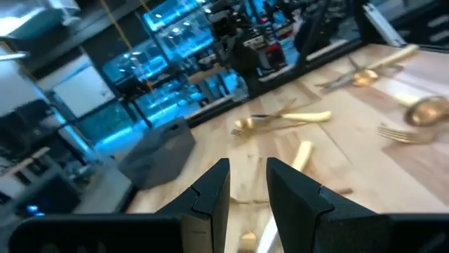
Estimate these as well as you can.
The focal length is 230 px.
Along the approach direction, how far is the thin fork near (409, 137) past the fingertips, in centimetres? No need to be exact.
approx. 18 centimetres
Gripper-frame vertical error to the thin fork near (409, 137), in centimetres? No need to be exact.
down by 6 centimetres
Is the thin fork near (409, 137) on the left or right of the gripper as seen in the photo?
right
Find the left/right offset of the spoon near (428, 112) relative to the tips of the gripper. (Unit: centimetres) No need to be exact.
right by 26 centimetres
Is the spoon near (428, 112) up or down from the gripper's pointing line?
down
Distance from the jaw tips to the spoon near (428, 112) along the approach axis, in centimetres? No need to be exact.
approx. 20 centimetres
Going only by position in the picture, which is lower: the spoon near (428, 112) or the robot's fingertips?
the robot's fingertips
